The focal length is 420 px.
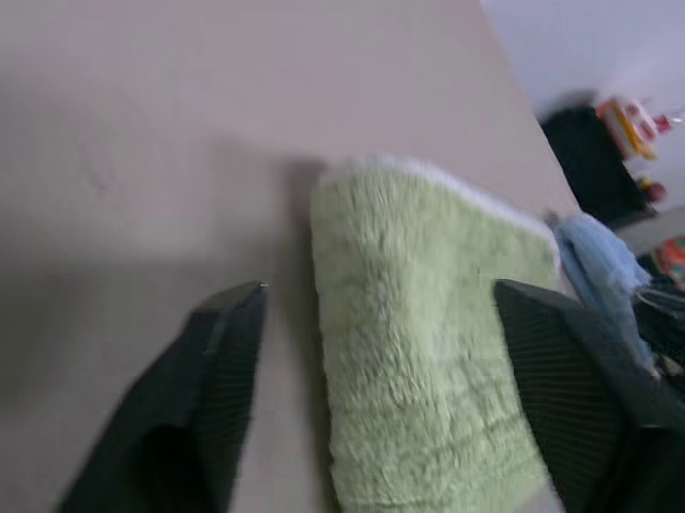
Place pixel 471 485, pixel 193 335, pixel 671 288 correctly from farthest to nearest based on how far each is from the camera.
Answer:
pixel 671 288
pixel 471 485
pixel 193 335

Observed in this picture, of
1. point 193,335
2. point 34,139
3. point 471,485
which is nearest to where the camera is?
point 193,335

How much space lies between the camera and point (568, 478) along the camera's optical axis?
72 millimetres

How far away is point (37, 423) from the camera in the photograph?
0.081 metres

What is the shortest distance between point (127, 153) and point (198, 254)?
0.035m

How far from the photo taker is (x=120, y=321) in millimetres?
98

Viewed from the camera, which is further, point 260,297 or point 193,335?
point 260,297

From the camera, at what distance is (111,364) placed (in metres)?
0.093

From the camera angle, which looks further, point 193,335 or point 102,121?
point 102,121

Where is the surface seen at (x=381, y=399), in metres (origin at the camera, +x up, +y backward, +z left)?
(-0.042, -0.125, -0.012)

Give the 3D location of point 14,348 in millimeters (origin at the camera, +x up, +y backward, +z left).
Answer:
(-18, -83, 65)

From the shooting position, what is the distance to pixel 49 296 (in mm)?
90

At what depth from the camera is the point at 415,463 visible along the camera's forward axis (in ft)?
0.408

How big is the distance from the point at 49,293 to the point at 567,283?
0.460 metres

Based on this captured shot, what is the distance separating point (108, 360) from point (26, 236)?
0.108 ft

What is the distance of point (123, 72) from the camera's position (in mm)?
131

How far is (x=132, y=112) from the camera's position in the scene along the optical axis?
0.127 m

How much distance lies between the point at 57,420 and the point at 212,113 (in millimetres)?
109

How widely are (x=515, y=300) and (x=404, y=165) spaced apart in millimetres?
70

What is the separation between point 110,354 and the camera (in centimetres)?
9.4

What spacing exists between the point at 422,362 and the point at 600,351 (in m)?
0.066

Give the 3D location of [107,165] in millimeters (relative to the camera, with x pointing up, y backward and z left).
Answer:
(25, -114, 64)

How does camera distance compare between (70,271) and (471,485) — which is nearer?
(70,271)
